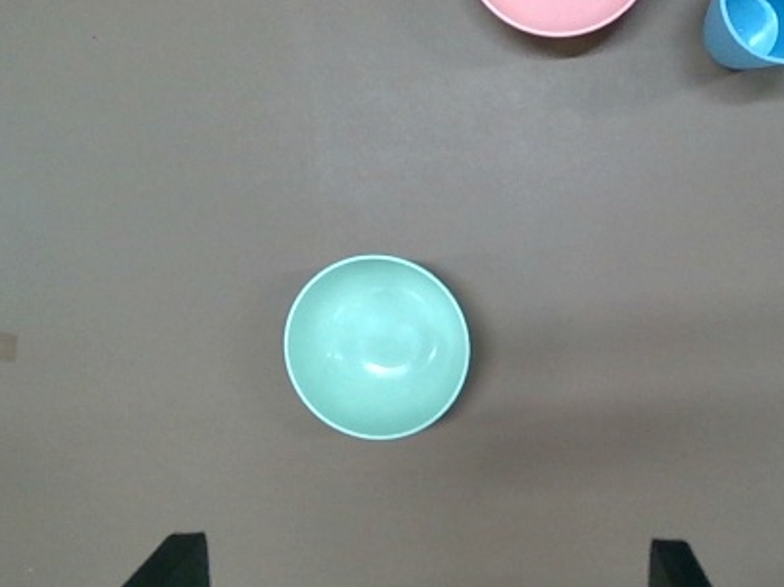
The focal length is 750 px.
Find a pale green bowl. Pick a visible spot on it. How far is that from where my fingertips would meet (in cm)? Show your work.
Where the fingertips would meet: at (435, 555), depth ≈ 16.4 cm
Pale green bowl: at (378, 347), depth ≈ 58.9 cm
Forward = object depth - fingertip depth = 58.9 - 16.4 = 42.5 cm
Right of the fingertips ≈ -7.3 cm
Down from the fingertips ≈ -0.8 cm
Total distance = √(forward² + right² + down²) = √(42.5² + (-7.3)² + (-0.8)²) = 43.1 cm
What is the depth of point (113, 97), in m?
0.587
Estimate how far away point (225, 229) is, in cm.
59.5
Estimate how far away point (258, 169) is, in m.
0.588
